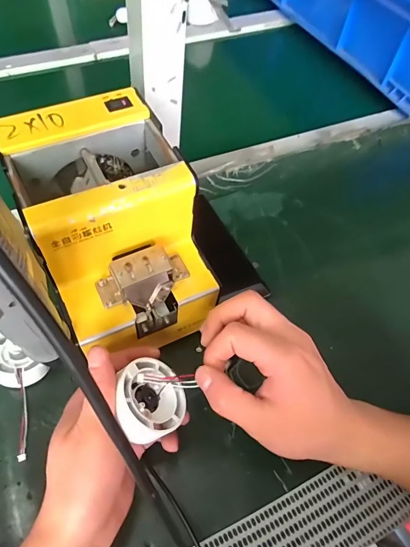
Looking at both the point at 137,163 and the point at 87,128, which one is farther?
the point at 137,163

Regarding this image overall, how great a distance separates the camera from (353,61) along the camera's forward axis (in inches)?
25.60

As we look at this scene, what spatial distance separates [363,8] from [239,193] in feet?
1.24

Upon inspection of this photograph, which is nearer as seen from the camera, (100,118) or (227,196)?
(100,118)

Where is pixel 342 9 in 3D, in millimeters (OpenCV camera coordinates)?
(218, -419, 643)

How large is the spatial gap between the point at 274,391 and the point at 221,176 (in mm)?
315

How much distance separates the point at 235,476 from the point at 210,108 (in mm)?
1002

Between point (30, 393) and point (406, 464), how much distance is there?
0.30m

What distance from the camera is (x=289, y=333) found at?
24.4cm

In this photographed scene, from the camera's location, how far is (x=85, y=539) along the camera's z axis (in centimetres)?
19.2

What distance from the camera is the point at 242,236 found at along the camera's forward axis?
0.44 meters

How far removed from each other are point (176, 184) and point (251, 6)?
79.1 centimetres

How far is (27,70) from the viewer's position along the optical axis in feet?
2.02

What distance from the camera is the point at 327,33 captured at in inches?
27.17

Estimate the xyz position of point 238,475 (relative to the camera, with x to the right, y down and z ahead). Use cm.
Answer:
(2.8, 17.1, 29.0)

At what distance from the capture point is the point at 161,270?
278 millimetres

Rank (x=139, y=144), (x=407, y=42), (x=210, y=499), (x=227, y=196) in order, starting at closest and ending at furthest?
(x=210, y=499), (x=139, y=144), (x=227, y=196), (x=407, y=42)

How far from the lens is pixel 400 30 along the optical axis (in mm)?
554

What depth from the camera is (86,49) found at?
0.64 metres

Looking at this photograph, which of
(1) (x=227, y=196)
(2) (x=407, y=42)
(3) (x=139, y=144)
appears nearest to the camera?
(3) (x=139, y=144)

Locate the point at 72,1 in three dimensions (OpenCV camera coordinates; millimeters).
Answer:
(-328, -656, 924)

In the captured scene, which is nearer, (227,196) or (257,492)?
(257,492)

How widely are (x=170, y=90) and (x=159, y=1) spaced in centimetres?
7.3
